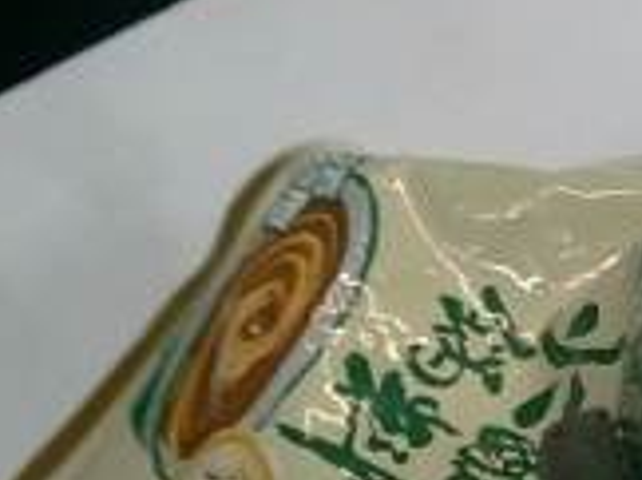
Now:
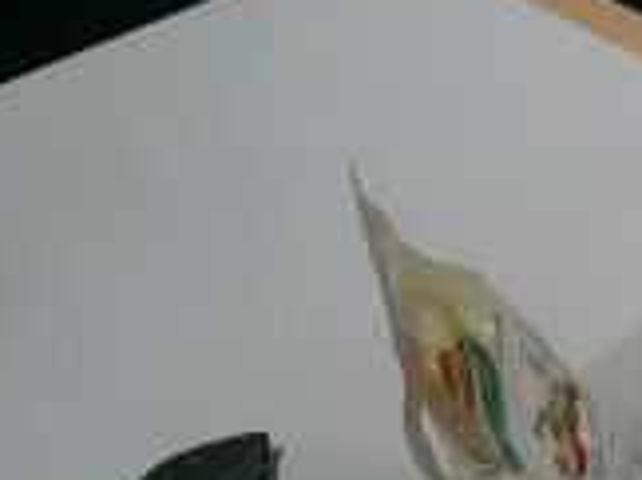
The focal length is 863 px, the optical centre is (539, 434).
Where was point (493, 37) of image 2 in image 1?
out of view
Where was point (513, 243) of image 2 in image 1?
out of view
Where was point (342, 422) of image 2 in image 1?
out of view
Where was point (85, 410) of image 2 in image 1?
out of view
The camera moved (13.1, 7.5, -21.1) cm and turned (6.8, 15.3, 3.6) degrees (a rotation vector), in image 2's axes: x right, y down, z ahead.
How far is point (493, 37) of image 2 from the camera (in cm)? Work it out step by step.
Match in image 1: out of view, so can't triangulate
Depth by eye ≈ 48.3 cm
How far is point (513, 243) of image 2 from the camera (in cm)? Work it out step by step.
Match in image 1: out of view, so can't triangulate
Depth by eye ≈ 38.1 cm
